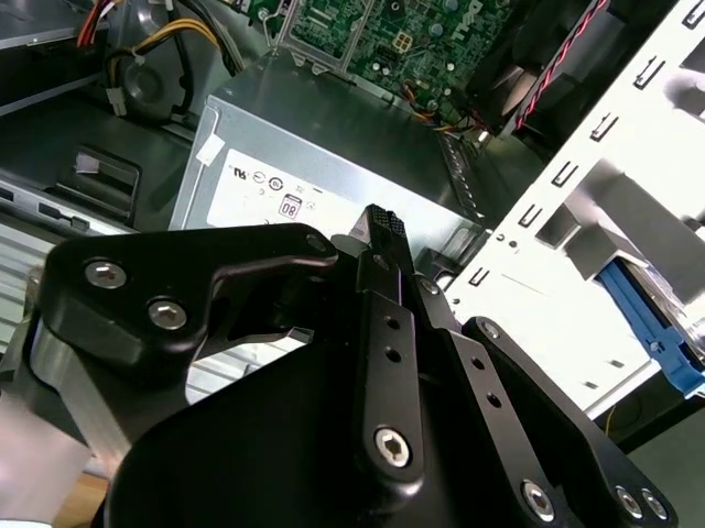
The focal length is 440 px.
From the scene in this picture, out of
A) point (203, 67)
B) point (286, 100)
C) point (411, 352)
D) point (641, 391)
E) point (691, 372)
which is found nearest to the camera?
point (411, 352)

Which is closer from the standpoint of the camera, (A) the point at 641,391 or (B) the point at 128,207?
(B) the point at 128,207

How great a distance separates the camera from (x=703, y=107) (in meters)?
0.298

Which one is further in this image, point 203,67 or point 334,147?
point 203,67

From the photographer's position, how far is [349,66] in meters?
0.299

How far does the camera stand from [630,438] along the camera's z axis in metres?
1.704

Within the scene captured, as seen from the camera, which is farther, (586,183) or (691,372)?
(586,183)

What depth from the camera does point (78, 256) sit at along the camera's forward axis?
0.242ft

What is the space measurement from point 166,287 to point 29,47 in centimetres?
24.4

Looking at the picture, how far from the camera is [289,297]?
4.28 inches

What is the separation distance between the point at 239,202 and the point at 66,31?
0.551 feet

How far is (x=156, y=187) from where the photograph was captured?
0.915 ft

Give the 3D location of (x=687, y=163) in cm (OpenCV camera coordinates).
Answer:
(26.6, -7.8, 34.1)

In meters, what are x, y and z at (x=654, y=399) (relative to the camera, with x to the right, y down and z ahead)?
(1.125, 0.512, 1.597)

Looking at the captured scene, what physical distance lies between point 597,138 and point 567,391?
0.415m

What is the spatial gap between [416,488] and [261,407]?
0.027 m

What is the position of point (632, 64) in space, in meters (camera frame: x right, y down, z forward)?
(0.101, -0.071, 0.154)

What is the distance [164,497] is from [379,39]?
30.0 cm

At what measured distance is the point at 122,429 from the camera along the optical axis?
0.202 feet

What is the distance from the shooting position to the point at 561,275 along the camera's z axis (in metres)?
0.412

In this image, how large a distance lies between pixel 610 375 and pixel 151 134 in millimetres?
519

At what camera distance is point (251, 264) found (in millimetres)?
95

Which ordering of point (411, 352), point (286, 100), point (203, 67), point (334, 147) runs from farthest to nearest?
point (203, 67)
point (286, 100)
point (334, 147)
point (411, 352)
